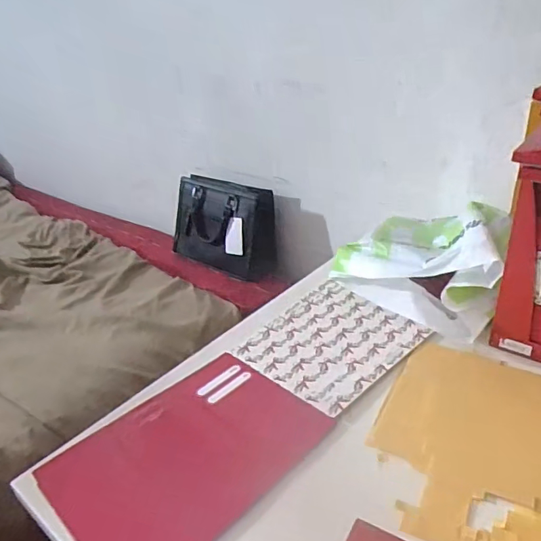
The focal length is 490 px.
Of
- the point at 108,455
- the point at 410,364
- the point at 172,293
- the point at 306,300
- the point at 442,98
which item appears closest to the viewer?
the point at 108,455

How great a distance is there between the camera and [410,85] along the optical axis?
85.9 cm

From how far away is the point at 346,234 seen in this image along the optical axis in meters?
1.069

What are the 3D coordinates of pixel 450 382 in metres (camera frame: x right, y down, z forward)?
(0.210, 0.131, 0.568)

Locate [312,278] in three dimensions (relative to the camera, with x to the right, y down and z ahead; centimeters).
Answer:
(7.0, 1.4, 82.1)

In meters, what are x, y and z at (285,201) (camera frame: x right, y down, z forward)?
(0.035, -0.157, 1.105)

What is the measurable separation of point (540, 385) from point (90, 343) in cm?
71.7

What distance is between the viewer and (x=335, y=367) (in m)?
0.612

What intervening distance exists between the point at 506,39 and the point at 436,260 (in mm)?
365

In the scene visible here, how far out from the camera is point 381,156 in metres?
0.944

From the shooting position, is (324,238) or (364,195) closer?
(364,195)

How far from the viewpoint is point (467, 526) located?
1.392 ft

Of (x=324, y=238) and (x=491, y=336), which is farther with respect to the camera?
(x=324, y=238)

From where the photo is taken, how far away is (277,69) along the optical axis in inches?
39.44

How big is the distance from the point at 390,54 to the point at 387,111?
0.316ft

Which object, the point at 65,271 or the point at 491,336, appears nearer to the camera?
the point at 491,336

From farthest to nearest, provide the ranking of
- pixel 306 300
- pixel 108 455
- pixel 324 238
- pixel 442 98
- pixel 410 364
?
pixel 324 238 > pixel 442 98 > pixel 306 300 > pixel 410 364 > pixel 108 455

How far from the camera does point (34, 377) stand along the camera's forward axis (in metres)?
0.820

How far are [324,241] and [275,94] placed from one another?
1.097 ft

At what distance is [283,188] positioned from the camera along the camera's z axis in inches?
43.37

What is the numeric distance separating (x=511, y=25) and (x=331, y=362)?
56.3cm

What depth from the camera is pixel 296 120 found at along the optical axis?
1.031m

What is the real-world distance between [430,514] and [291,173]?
785mm
